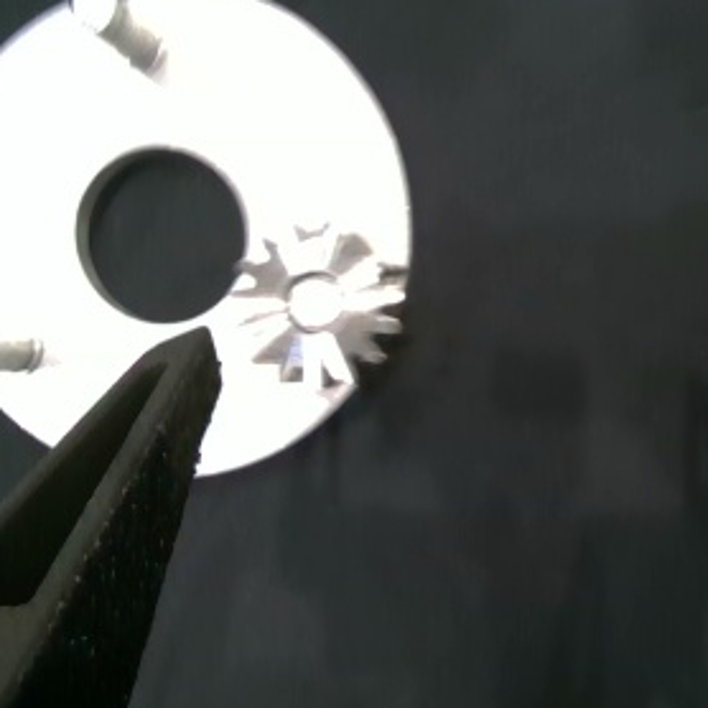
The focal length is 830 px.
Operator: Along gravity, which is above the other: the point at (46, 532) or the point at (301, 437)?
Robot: the point at (46, 532)
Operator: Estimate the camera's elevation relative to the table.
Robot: approximately 0.237 meters
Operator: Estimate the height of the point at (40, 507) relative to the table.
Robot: approximately 0.152 meters
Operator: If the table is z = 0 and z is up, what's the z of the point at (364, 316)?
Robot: approximately 0.027 meters
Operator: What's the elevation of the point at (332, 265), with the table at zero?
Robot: approximately 0.027 meters
